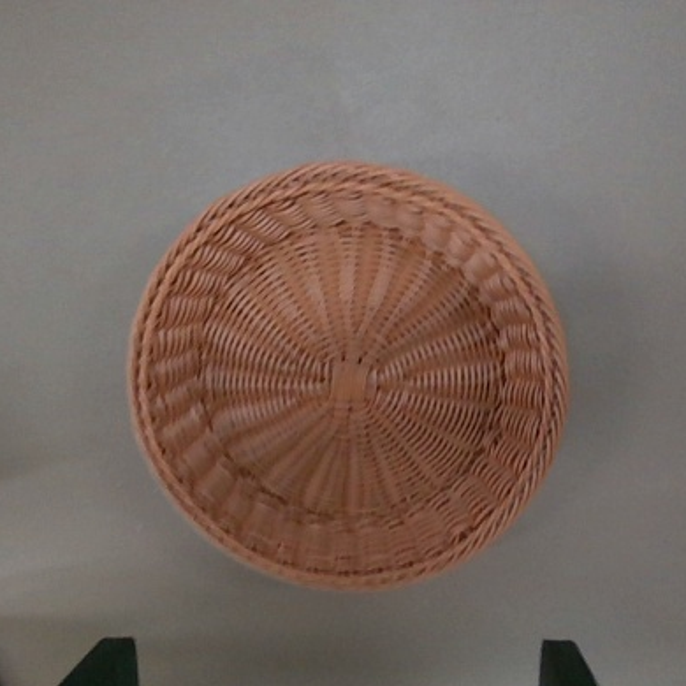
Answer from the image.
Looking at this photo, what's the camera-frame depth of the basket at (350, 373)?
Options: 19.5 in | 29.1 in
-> 19.5 in
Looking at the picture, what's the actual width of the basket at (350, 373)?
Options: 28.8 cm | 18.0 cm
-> 28.8 cm
